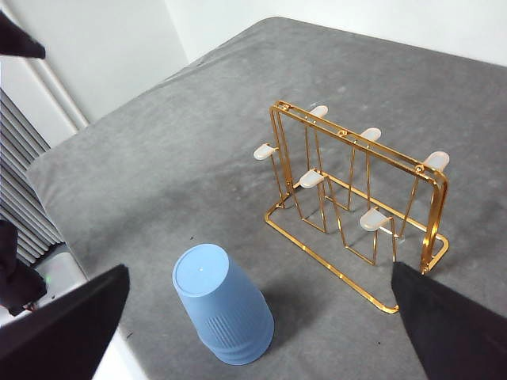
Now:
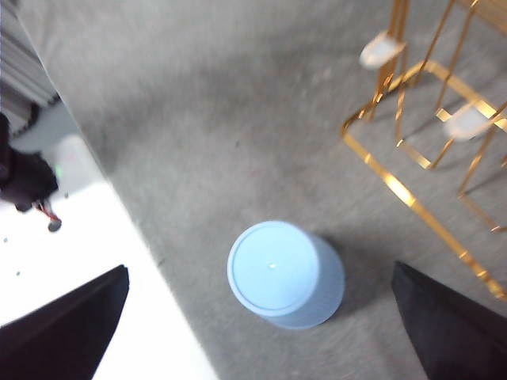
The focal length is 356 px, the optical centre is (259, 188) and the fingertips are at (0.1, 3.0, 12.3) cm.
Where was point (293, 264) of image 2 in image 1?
[213, 265]
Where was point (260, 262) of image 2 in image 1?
[195, 268]
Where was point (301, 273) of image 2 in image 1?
[218, 269]
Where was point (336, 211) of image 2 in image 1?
[265, 272]
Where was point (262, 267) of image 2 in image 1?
[196, 271]
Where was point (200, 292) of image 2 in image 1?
[161, 354]
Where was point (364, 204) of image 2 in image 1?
[284, 264]
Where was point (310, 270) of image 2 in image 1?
[224, 266]
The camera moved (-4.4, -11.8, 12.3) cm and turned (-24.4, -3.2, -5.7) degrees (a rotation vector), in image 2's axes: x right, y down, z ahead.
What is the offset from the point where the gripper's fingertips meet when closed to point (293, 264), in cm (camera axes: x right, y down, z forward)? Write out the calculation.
Same point in image 1: (213, 265)
Lens distortion: small
Without the rotation = (213, 265) rotated by (24.4, 3.2, 5.7) degrees = (234, 107)
Parallax in y = 107 - 264 = -157 px
Pixels from centre = 107 - 188 = -81 px
Depth = (focal length · move down - pixels from centre · move ahead) / parallax = (356 · (-11.8) - (-81) · 12.3) / (-157) = (-4200.8 - (-996.3)) / (-157) = -3204.5 / (-157) = 20.4 cm
Right of the camera = (x - centre x) · depth / focal length = (293 - 259) · 20.4 / 356 = 1.9 cm
Down from the camera = (y - centre y) · depth / focal length = (264 - 188) · 20.4 / 356 = 4.4 cm
Offset = (right, down, depth) - fingertips = (1.9, 4.4, 20.4) - (0.1, 3.0, 12.3) = (1.8, 1.4, 8.1) cm
If I closed now, would that point be between the fingertips? no
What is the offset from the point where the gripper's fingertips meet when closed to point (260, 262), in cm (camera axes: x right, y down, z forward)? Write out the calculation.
Same point in image 1: (195, 268)
Lens distortion: small
Without the rotation = (195, 268) rotated by (24.4, 3.2, 5.7) degrees = (216, 108)
Parallax in y = 108 - 262 = -154 px
Pixels from centre = 108 - 188 = -80 px
Depth = (focal length · move down - pixels from centre · move ahead) / parallax = (356 · (-11.8) - (-80) · 12.3) / (-154) = (-4200.8 - (-984)) / (-154) = -3216.8 / (-154) = 20.9 cm
Right of the camera = (x - centre x) · depth / focal length = (260 - 259) · 20.9 / 356 = 0.1 cm
Down from the camera = (y - centre y) · depth / focal length = (262 - 188) · 20.9 / 356 = 4.3 cm
Offset = (right, down, depth) - fingertips = (0.1, 4.3, 20.9) - (0.1, 3.0, 12.3) = (0.0, 1.3, 8.6) cm
If I closed now, would that point be between the fingertips? no
